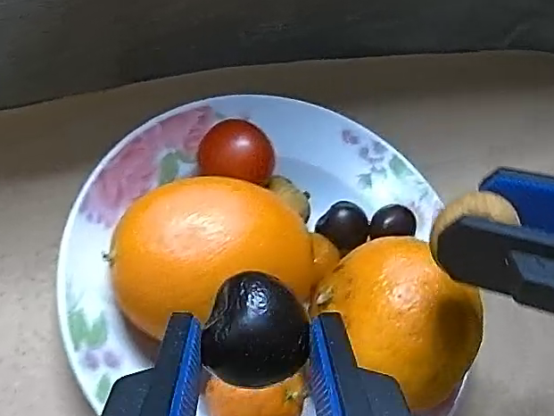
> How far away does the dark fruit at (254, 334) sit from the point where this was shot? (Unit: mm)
About 116 millimetres from the camera.
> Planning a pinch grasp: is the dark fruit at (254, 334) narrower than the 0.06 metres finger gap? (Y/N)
Y
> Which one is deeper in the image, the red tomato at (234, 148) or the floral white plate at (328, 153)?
The floral white plate is the farther one.
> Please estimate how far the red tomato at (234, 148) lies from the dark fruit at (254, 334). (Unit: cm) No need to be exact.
Approximately 12 centimetres.
